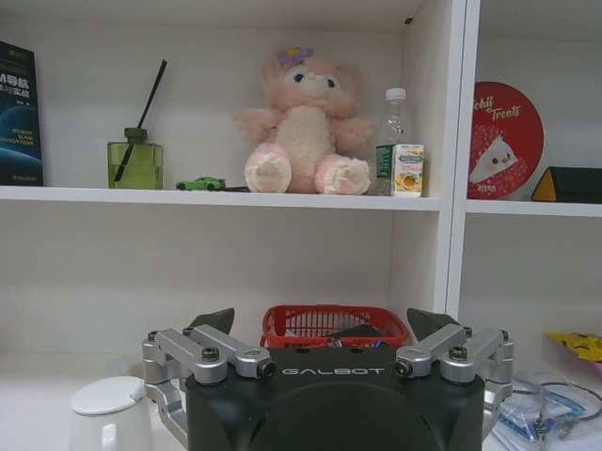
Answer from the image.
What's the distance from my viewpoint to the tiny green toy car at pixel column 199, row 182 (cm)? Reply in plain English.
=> The image puts the tiny green toy car at pixel column 199, row 182 at a depth of 60.7 centimetres.
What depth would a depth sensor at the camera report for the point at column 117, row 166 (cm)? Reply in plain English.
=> In this image, the depth of the point at column 117, row 166 is roughly 70.1 centimetres.
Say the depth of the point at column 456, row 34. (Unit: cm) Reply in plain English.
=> The z-distance from the camera to the point at column 456, row 34 is 50.1 centimetres.
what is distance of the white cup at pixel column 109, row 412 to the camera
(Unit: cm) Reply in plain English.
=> The white cup at pixel column 109, row 412 sits 41.7 centimetres from the camera.
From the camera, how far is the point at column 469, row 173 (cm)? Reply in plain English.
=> The camera is separated from the point at column 469, row 173 by 68.1 centimetres.
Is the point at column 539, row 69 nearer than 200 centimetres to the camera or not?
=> yes
